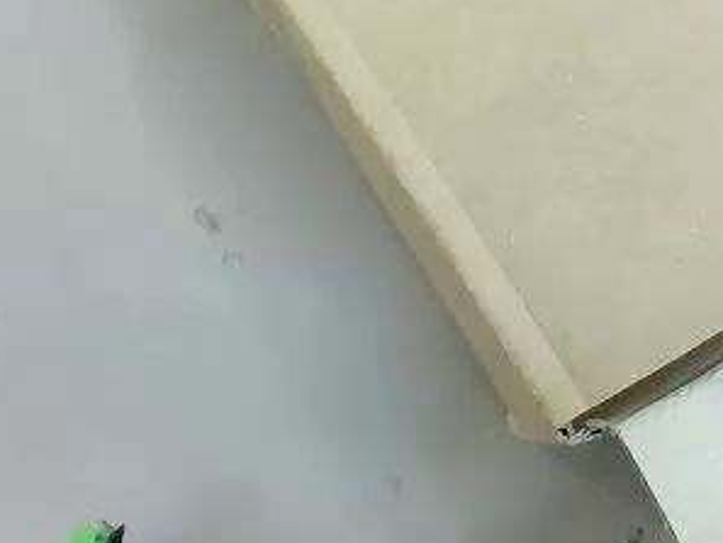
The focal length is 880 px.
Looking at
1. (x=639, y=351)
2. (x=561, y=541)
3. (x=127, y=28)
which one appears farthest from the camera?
(x=127, y=28)

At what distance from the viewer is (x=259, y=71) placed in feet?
0.844

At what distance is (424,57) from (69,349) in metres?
0.156

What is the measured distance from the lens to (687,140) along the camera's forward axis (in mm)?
130

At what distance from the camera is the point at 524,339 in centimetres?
13.0

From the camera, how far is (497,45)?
0.136m

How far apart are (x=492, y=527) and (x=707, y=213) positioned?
12.9 cm

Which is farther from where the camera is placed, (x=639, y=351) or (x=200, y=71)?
(x=200, y=71)

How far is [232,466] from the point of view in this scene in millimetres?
238

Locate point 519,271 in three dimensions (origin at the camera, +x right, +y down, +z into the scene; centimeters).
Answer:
(2.4, 0.0, 13.1)

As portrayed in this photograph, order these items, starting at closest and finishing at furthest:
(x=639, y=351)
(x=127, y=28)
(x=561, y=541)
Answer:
(x=639, y=351) → (x=561, y=541) → (x=127, y=28)

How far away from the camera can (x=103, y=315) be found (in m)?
0.249

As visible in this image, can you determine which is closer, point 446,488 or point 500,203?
point 500,203

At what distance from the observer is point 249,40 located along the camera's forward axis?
0.259 m

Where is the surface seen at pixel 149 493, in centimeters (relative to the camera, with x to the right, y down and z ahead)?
(-5.9, 6.2, 23.9)

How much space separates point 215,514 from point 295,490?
0.024 meters

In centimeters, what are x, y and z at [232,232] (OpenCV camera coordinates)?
(-3.6, -1.1, 25.0)

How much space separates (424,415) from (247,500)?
5.4 cm

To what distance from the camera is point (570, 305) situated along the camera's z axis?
12.9 cm

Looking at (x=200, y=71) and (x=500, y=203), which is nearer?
(x=500, y=203)

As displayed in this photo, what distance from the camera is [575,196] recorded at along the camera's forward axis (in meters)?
0.131

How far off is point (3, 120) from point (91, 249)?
0.180ft

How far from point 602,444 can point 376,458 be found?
0.062m
